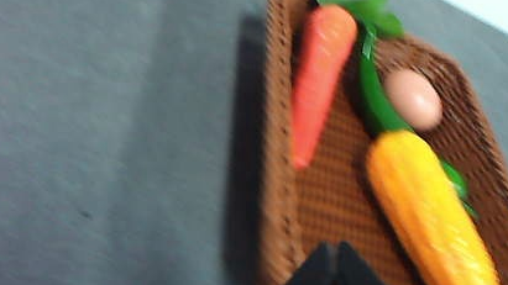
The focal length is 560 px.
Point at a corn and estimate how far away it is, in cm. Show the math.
Position in the image: (436, 232)
Edge pixels: (407, 250), (469, 216)
Apparent size = √((469 − 407)² + (250 − 216)²) = 71 px
Actual size ≈ 4.4 cm
Depth = focal length × actual size ÷ apparent size = 560 × 4.4 ÷ 71 = 34.7 cm
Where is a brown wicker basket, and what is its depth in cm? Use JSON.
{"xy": [320, 202], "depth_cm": 36.0}
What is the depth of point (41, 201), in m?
0.272
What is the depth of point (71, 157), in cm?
29.7
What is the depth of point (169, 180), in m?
0.321
